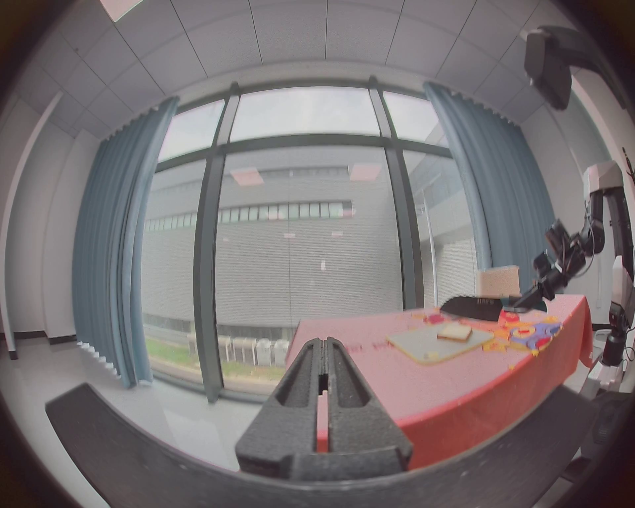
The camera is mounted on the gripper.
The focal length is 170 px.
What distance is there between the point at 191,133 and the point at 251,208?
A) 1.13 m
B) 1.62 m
A
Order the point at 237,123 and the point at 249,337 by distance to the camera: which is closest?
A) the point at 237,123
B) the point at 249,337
B
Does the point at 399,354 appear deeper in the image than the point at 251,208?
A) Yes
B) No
B
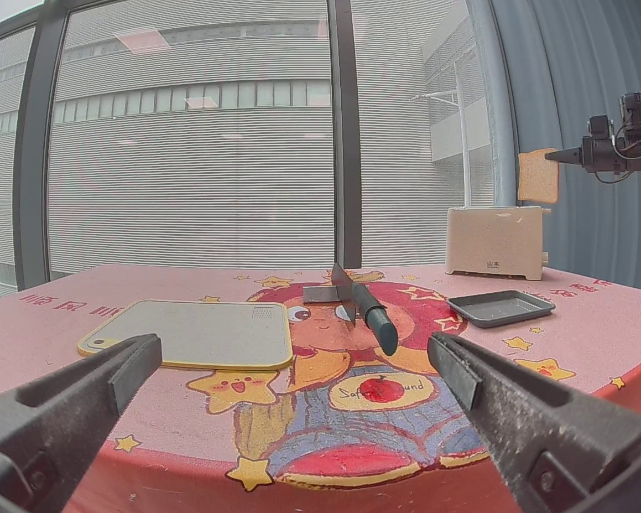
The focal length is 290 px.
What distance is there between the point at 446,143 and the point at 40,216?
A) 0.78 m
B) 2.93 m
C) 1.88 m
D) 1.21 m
C
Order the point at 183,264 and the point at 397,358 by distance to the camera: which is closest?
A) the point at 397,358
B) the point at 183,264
A
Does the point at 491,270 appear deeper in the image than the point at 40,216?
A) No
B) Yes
A
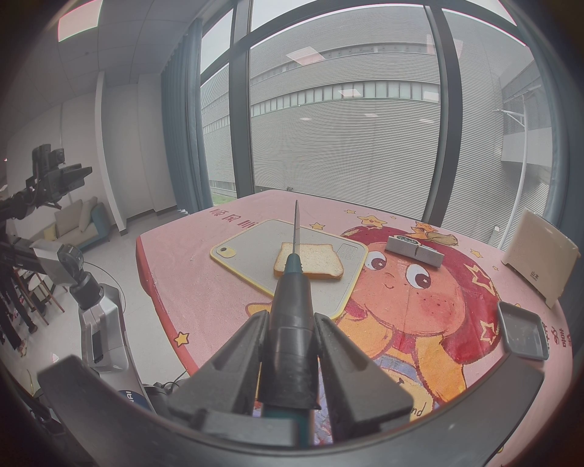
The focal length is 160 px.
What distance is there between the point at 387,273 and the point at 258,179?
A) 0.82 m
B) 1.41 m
B
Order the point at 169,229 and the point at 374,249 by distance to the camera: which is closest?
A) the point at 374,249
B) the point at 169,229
A
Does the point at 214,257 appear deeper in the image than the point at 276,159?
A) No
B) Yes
A
